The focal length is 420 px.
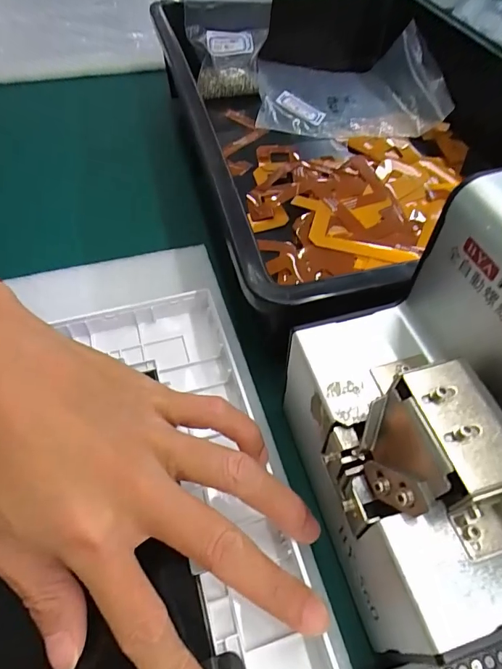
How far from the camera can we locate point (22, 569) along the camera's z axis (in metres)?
0.16

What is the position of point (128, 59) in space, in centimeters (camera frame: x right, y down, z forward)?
(-14.9, -33.4, 51.5)

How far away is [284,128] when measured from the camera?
42.0cm

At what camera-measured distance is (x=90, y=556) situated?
0.15 metres

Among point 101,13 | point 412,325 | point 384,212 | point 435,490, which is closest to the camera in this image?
point 435,490

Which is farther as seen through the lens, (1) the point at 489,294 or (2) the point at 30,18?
(2) the point at 30,18

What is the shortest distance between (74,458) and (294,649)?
0.399 ft

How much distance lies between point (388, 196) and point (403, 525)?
10.76 inches

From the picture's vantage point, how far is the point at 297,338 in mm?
190

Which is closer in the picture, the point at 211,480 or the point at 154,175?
the point at 211,480

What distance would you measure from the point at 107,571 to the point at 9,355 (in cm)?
8.6

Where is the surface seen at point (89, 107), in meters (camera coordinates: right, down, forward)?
(-0.197, -0.277, 0.516)

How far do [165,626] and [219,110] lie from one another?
18.53 inches

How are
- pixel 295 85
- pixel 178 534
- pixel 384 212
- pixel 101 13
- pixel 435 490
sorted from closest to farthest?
pixel 435 490
pixel 178 534
pixel 384 212
pixel 295 85
pixel 101 13

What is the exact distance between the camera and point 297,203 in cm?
34.8

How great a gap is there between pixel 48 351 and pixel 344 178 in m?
0.29

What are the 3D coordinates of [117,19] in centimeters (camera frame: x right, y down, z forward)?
(-17.4, -41.0, 55.1)

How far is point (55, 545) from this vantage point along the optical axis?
0.15 metres

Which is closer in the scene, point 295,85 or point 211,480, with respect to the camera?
point 211,480

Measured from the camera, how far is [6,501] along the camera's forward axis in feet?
0.49

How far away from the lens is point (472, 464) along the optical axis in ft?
0.43

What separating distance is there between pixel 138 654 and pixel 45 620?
4.0 cm

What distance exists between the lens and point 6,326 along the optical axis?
0.532 feet
